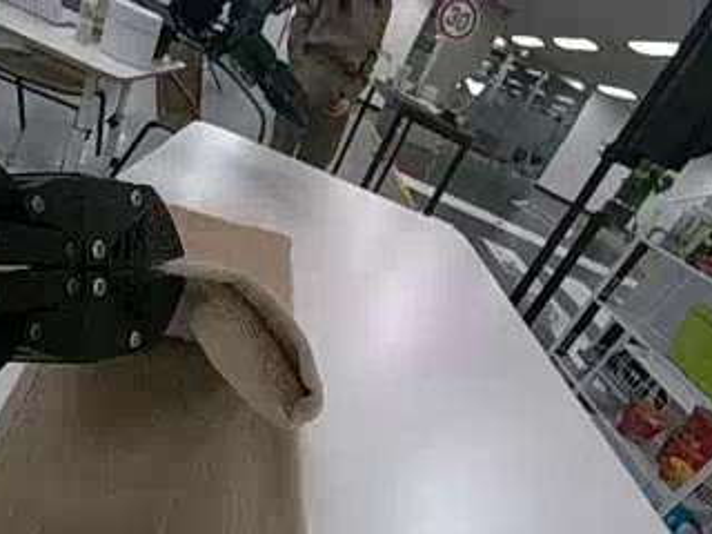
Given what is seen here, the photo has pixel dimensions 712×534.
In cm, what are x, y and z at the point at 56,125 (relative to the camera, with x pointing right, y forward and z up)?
(-162.5, 255.9, 76.6)

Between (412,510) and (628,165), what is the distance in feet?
6.957

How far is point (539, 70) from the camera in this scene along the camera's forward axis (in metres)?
7.360

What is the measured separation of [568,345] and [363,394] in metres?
1.932

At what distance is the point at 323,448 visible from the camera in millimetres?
333

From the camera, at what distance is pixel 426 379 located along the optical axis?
1.548 ft

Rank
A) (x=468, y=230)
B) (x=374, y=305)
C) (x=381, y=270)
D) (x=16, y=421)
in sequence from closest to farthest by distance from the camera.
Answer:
(x=16, y=421) < (x=374, y=305) < (x=381, y=270) < (x=468, y=230)

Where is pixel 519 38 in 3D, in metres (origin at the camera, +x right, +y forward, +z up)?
(2.450, 7.255, 3.429)

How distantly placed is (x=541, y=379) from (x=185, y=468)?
1.509ft

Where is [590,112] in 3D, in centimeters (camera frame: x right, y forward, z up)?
(369.3, 764.3, 244.0)

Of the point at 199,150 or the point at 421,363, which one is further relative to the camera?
the point at 199,150

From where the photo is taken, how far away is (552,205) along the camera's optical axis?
804.4 cm

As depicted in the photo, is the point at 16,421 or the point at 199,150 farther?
the point at 199,150

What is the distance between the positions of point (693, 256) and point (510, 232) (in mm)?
4317

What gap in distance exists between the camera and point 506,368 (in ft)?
1.876

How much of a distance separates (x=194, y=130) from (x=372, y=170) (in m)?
1.349

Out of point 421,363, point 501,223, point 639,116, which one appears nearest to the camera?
point 421,363

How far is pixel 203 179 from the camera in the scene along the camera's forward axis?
668 mm

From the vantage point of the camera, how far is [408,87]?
2.743m

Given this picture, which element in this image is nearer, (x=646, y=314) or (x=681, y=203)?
(x=681, y=203)

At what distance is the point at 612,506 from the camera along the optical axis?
1.410 feet

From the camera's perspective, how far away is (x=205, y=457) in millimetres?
272

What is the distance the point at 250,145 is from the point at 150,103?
2.576 m
